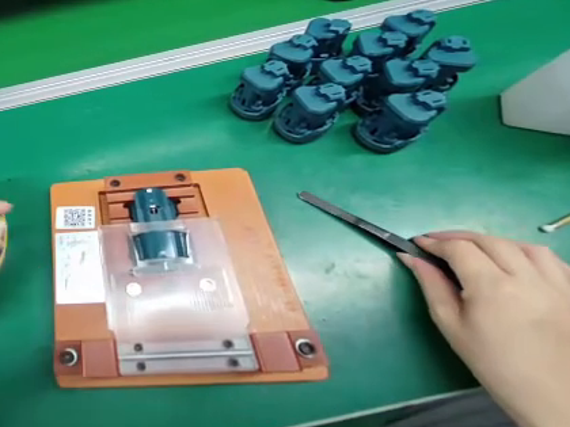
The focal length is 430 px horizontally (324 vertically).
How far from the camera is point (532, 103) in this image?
1.621 ft

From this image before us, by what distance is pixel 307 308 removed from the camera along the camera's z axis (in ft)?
1.38

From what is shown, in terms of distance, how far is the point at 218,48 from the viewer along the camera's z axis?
1.533 ft

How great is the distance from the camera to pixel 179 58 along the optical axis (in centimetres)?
44.8

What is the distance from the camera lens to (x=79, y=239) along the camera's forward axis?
0.38 metres

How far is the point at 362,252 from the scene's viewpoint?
44.6 centimetres

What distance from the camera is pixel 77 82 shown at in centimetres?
40.4

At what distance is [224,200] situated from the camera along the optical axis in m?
0.41

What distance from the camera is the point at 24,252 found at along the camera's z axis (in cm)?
37.0

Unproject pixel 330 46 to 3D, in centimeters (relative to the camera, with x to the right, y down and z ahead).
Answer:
(5.8, -21.4, 45.6)
